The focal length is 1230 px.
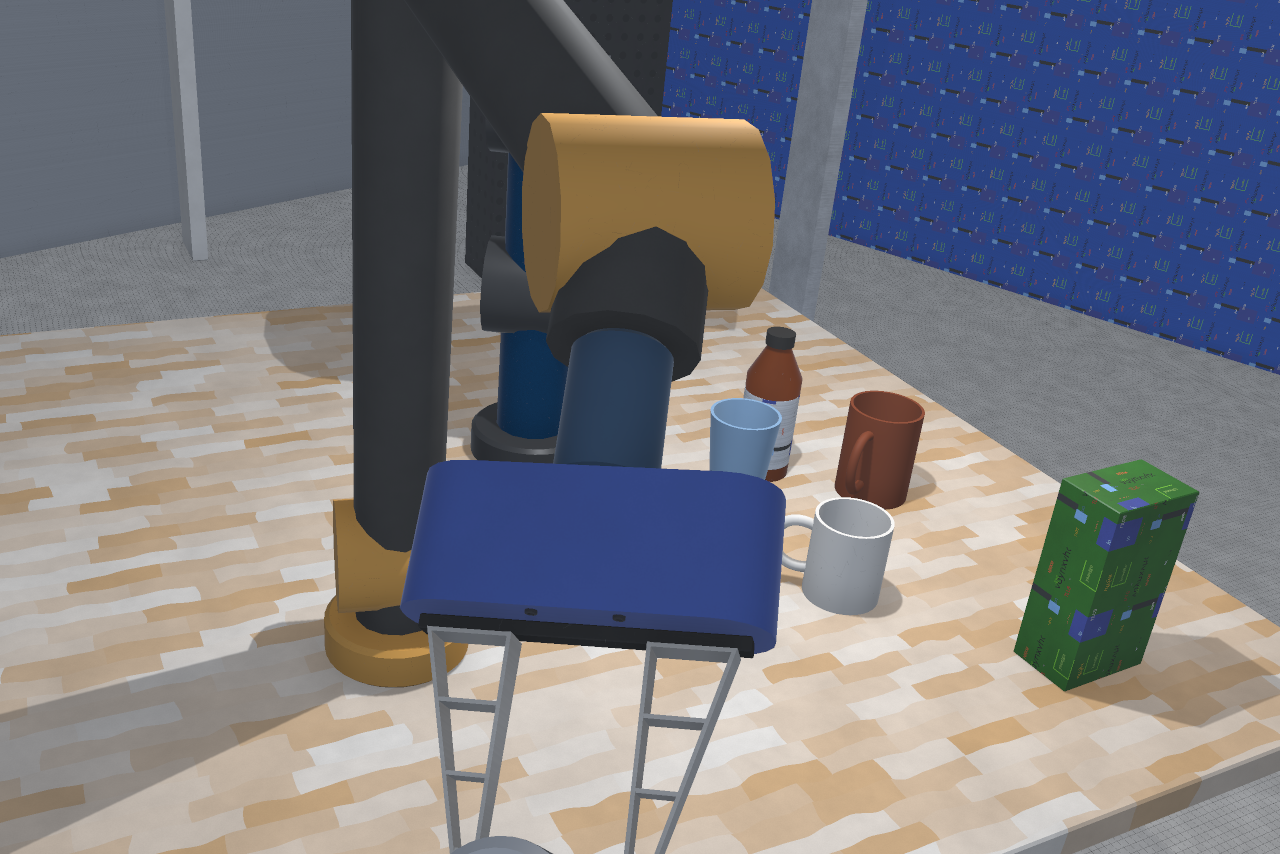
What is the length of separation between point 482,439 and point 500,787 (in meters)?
0.467

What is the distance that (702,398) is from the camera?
147.4cm

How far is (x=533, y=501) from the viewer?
0.477 m

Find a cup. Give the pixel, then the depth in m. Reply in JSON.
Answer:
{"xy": [743, 442], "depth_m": 1.181}

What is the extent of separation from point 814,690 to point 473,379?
2.086 feet

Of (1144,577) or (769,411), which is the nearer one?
(1144,577)

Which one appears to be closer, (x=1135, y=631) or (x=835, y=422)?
(x=1135, y=631)

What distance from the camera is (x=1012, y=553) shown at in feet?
3.998

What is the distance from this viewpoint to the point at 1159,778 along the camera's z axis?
0.940m

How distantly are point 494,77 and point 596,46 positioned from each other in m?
0.052

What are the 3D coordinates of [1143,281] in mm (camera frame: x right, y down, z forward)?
(1761, -509, 4298)

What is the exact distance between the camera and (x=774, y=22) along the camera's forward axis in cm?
490.2

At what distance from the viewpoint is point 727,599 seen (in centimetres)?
44.8

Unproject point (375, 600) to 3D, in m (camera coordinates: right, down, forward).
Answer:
(-0.199, 0.131, 0.925)

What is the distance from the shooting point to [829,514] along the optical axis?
3.682 ft

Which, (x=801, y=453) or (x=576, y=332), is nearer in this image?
(x=576, y=332)

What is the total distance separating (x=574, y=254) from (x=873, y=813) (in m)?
0.541

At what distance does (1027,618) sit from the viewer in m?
1.049
